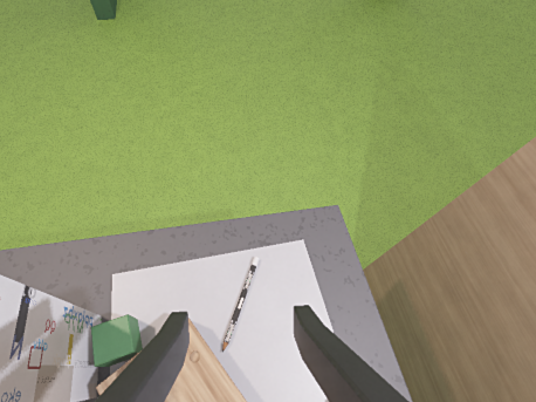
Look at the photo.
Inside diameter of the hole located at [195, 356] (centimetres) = 1 cm
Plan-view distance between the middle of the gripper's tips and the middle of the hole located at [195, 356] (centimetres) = 4 cm
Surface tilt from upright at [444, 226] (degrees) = 0°
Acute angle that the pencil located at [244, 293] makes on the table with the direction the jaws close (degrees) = 67°
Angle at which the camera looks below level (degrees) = 59°
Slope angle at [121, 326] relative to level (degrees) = 0°
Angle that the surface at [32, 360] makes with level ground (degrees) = 90°
